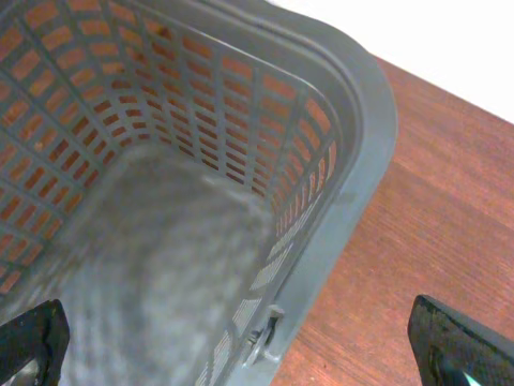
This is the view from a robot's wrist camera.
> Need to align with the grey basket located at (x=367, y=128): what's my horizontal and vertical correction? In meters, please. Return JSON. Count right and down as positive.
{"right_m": 0.07, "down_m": -0.02}
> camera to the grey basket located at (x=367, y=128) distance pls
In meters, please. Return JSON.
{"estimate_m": 0.18}
